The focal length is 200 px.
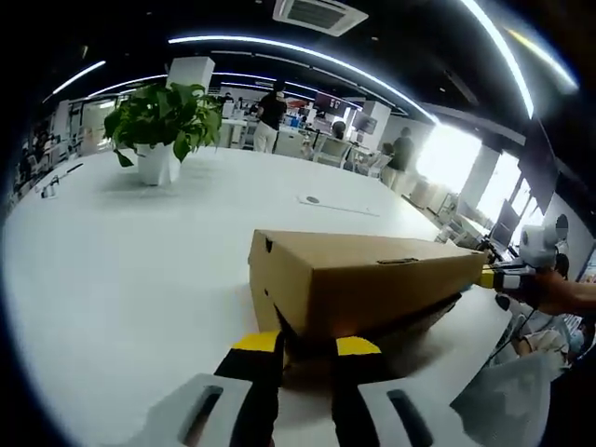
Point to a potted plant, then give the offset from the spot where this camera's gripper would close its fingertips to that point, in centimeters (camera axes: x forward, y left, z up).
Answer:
(158, 129), offset (17.3, 33.6, 30.5)

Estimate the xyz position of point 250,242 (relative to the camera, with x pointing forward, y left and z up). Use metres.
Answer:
(0.346, 0.103, -0.003)

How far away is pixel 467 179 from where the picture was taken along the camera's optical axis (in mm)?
3153

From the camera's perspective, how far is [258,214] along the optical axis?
433mm

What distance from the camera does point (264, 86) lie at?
456.9 centimetres

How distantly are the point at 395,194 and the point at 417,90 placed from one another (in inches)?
166.14

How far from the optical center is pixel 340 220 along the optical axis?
0.528m

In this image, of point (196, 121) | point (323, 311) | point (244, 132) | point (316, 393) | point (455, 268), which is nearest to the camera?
point (323, 311)

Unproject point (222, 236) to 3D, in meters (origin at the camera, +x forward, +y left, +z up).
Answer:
(0.337, 0.155, 0.009)

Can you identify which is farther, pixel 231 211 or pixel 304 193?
pixel 304 193

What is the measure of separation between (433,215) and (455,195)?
2.486 feet

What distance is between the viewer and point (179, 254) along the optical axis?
26.7 cm

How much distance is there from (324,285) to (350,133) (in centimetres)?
381.0

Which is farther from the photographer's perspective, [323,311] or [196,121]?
[196,121]

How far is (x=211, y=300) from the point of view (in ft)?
0.745

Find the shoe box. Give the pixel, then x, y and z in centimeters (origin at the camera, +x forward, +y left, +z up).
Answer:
(358, 279), at (8.7, -2.4, -1.8)

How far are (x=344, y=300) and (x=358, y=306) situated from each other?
11 millimetres

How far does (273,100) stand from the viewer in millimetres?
2067

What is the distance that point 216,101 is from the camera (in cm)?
42.7
